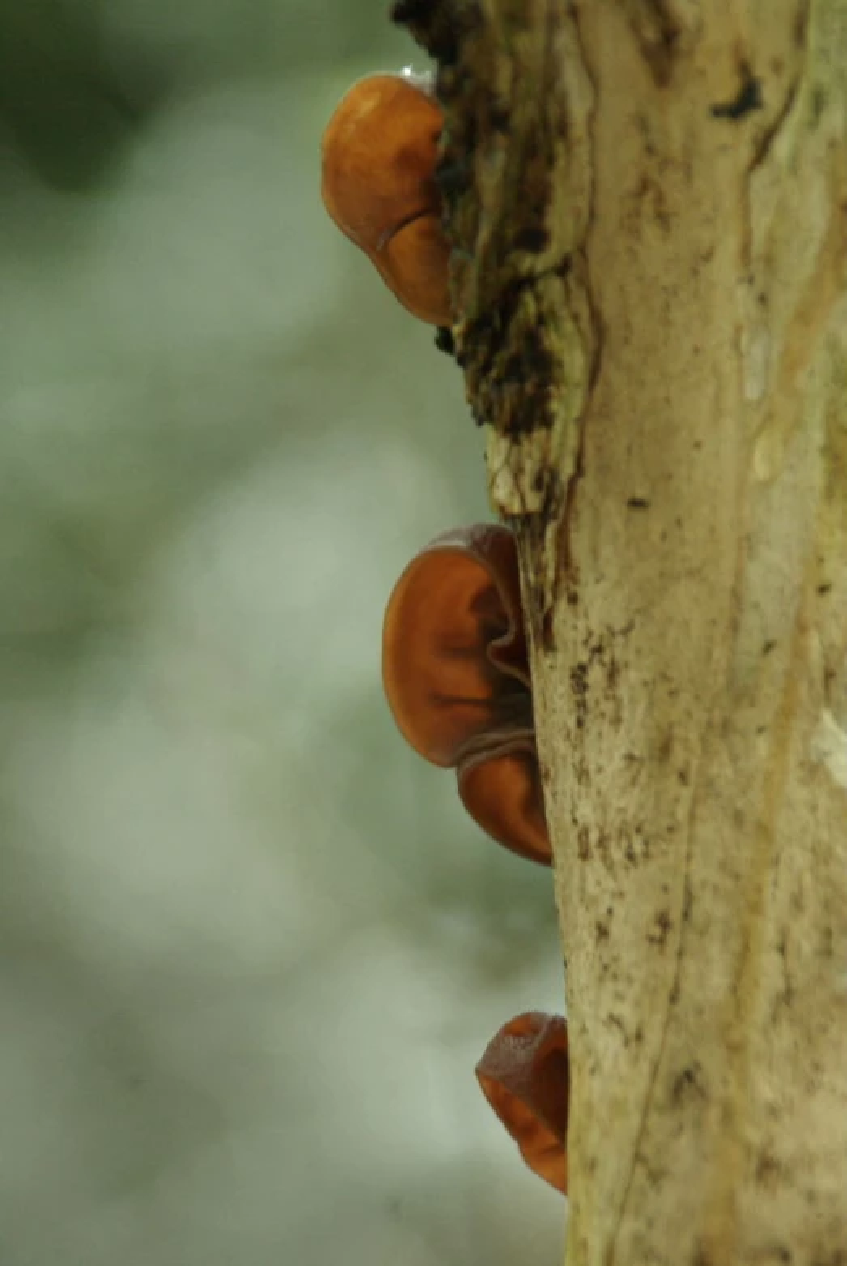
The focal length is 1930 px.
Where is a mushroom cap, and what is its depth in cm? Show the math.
Pixel: (470, 680)
Endpoints: (438, 537), (509, 848)
Apparent size = √((509 - 438)² + (848 - 537)²) = 319 px
True size ≈ 3.8 cm
Depth = focal length × true size / apparent size = 1930 × 3.8 / 319 = 23.0 cm
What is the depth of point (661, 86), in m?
0.183
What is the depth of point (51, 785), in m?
0.292
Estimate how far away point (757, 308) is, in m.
0.181
